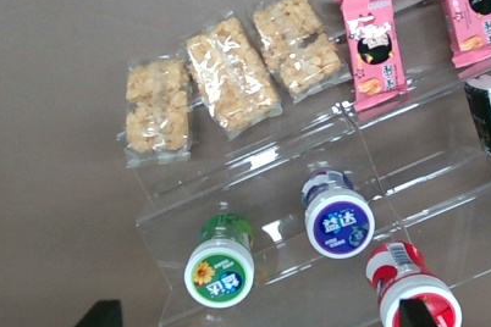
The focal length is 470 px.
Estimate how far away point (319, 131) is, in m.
0.52
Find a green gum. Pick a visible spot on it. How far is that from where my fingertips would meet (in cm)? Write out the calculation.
Where the fingertips would meet: pixel (265, 303), depth ≈ 15.5 cm
Green gum: pixel (219, 265), depth ≈ 37.6 cm
Forward = object depth - fingertip depth = 37.6 - 15.5 = 22.1 cm
Right of the fingertips ≈ -5.1 cm
Down from the fingertips ≈ 4.5 cm
Distance = sqrt(forward^2 + right^2 + down^2) = sqrt(22.1^2 + (-5.1)^2 + 4.5^2) = 23.1 cm
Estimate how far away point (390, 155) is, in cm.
54.4
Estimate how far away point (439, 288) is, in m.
0.32
